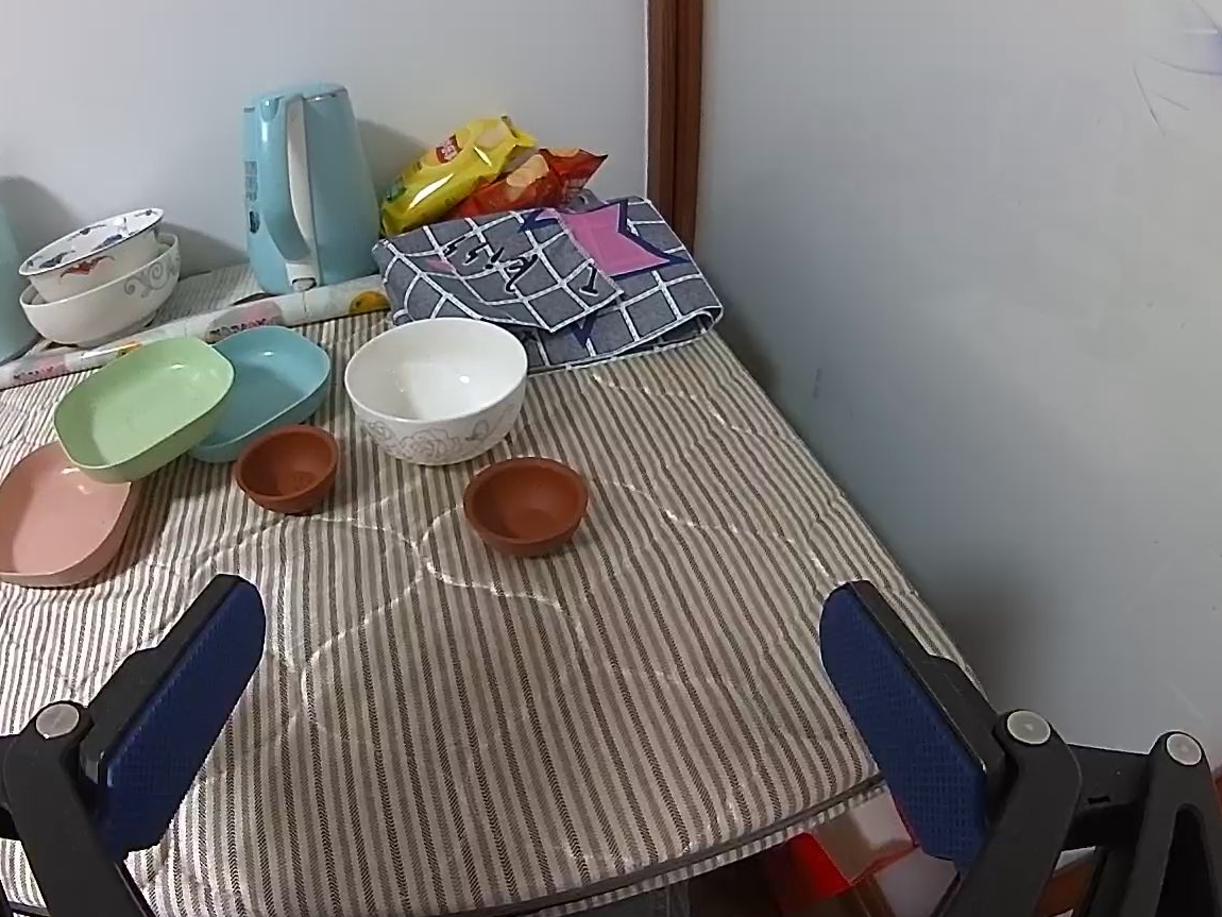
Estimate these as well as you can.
- If this photo were printed on thin paper, held up to a light and viewed from the back, on which side would the blue plate at 278,387 be: left or right?
= right
- Sweeping your eyes across from the left edge, would the green plate at 155,402 be seen before or after the midpoint?
= before
- If one arm comes in from the left edge of the photo and another from the right, which arm is nearer to the blue plate at 278,387, right or left?
= left
